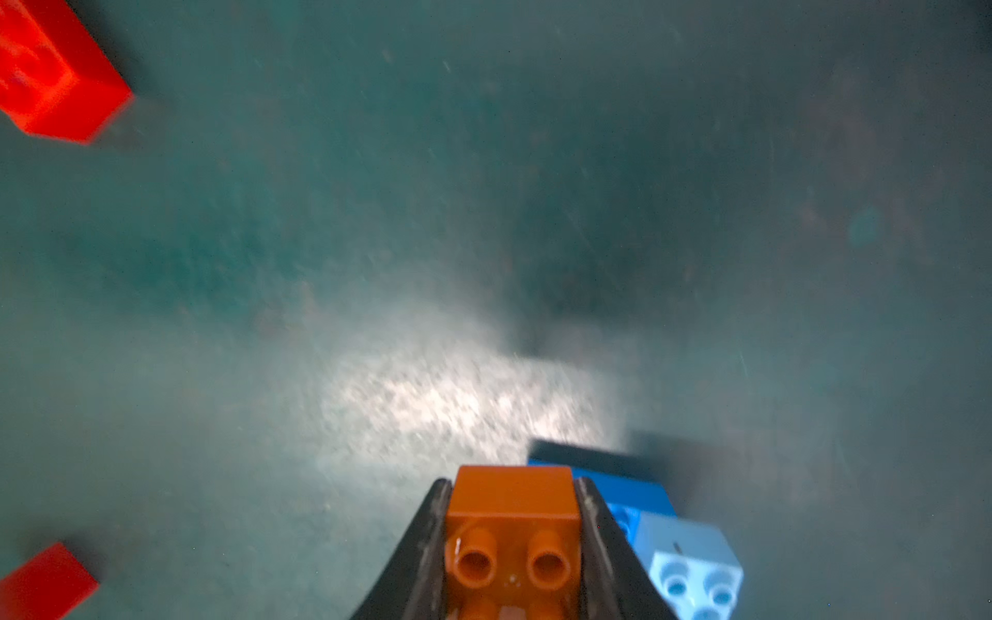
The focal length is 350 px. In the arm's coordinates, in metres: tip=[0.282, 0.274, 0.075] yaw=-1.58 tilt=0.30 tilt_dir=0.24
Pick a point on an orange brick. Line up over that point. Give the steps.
Orange brick: pixel (512, 528)
Spot straight below the gripper: (500, 504)
Offset right in the picture: about 0.004 m
Offset up in the picture: about 0.010 m (measured in the arm's xy plane; from this camera angle, the point appears below the landing spot)
Picture right, in the arm's axes = (cos(yaw), sin(yaw)) = (cos(-1.58), sin(-1.58)) = (-0.009, -1.000)
Picture up, in the arm's axes = (-sin(yaw), cos(yaw)) = (1.000, -0.009)
Move = offset right * picture right + offset up * picture up = 0.004 * (-0.009, -1.000) + 0.010 * (1.000, -0.009) = (0.010, -0.004) m
New position = tip + move = (0.282, 0.274) + (0.010, -0.004) = (0.292, 0.270) m
Length of the move = sqrt(0.010^2 + (-0.004)^2) = 0.011 m
Lined up before the move (within 0.02 m)? 0.011 < 0.02, so yes
